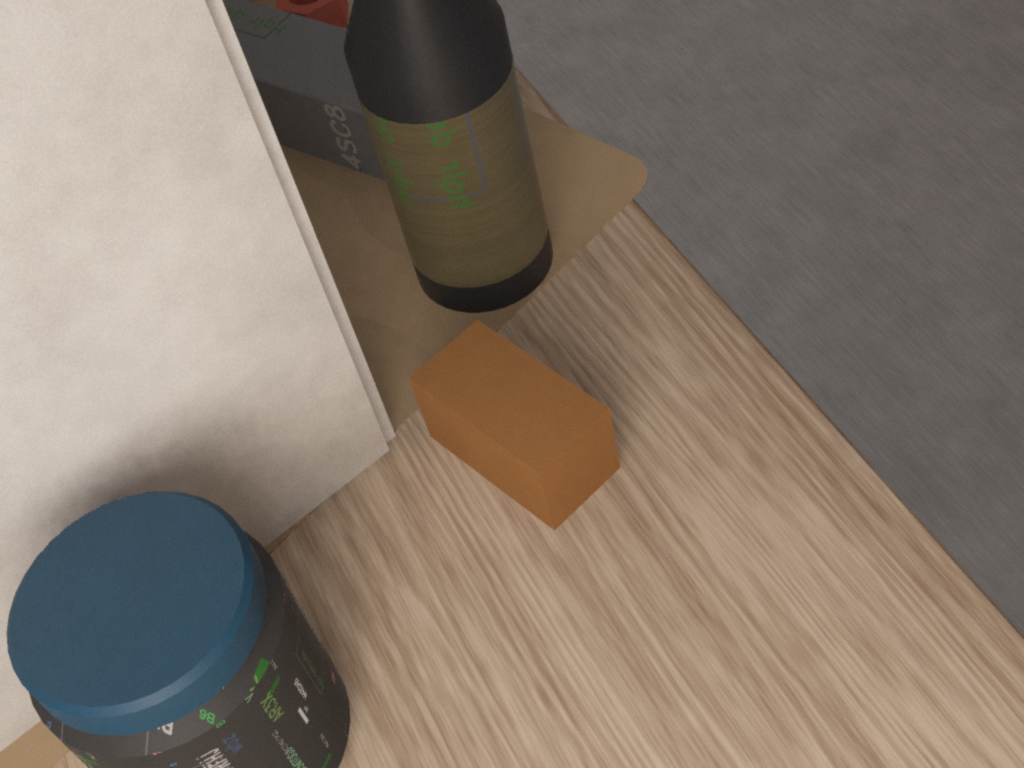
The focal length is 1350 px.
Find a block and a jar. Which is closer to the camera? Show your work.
Block: at (517, 423), depth ≈ 45.5 cm
Jar: at (173, 644), depth ≈ 35.1 cm
Compare the depths: 35.1 < 45.5
Answer: jar
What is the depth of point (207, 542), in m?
0.369
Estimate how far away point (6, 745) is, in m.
0.449
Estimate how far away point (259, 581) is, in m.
0.367
